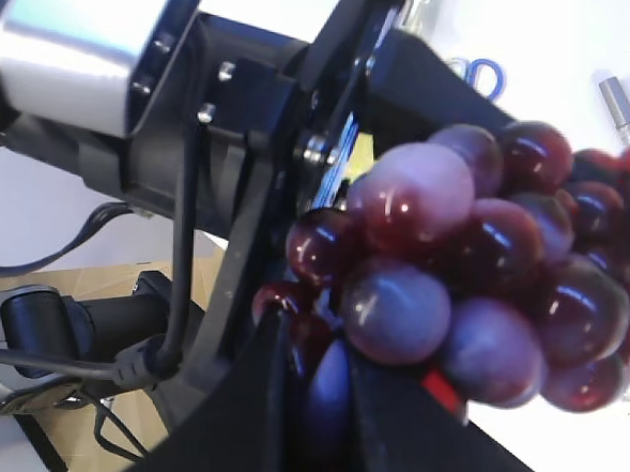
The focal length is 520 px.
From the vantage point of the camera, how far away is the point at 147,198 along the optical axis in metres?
0.165

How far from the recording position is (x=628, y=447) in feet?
1.147

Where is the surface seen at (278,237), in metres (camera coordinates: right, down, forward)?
(-0.010, 0.000, 0.150)

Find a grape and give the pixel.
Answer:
(477, 274)

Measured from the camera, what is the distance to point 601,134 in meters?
0.351

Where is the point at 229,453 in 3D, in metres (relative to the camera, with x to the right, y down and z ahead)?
(-0.011, 0.027, 0.068)

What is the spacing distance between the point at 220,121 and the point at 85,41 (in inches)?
1.42

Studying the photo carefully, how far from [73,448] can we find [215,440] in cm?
329.1

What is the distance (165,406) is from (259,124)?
0.567m

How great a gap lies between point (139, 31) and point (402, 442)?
0.327ft

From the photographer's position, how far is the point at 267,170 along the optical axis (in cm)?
13.8

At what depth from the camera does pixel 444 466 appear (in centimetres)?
6.4

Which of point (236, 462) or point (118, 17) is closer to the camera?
point (236, 462)

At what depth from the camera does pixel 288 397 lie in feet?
0.308

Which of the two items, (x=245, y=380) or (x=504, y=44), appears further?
(x=504, y=44)

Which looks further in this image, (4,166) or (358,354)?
(4,166)

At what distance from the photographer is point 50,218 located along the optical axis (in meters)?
0.947

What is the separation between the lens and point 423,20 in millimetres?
425
